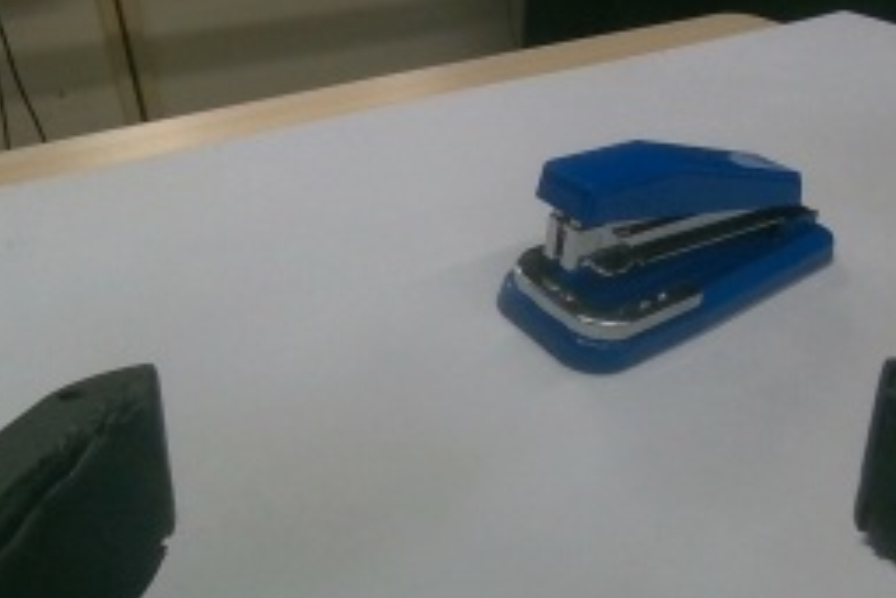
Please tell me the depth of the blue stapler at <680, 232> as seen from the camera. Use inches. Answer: 10.3 in
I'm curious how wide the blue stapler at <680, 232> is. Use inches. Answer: 2.7 in
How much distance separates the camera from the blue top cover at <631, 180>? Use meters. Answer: 0.228 m
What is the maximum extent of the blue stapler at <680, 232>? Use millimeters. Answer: 114 mm
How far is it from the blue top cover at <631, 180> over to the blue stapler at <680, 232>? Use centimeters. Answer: 4.4 cm
